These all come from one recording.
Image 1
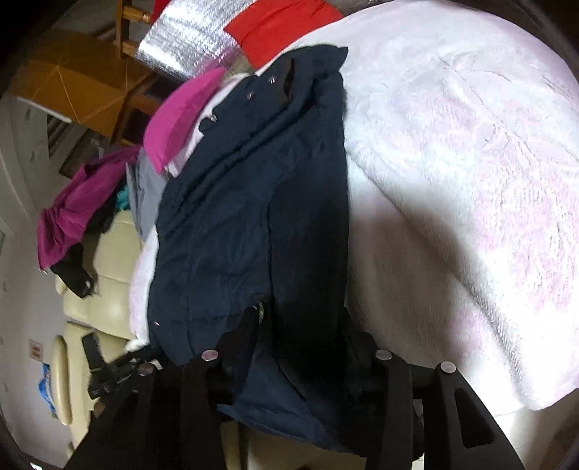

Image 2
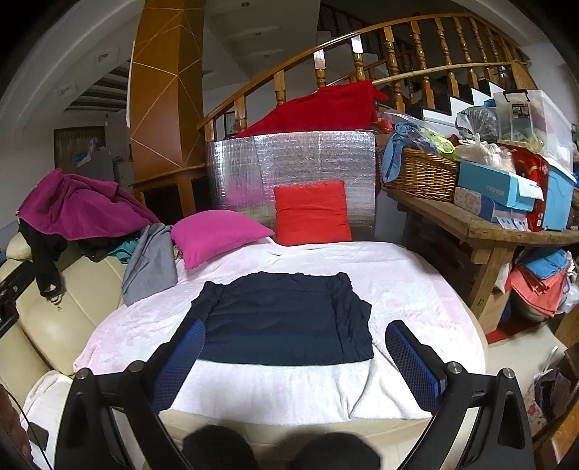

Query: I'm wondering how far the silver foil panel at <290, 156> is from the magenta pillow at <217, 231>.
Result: 627mm
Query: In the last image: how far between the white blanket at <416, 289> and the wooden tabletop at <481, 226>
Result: 303mm
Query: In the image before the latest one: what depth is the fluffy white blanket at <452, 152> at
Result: 98mm
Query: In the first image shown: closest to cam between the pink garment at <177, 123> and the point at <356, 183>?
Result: the point at <356, 183>
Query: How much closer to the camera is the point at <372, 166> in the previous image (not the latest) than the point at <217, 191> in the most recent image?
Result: 1125mm
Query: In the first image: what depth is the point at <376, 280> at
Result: 115mm
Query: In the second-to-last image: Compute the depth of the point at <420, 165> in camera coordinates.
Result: 112mm
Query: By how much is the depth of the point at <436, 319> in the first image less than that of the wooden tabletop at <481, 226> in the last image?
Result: 398mm
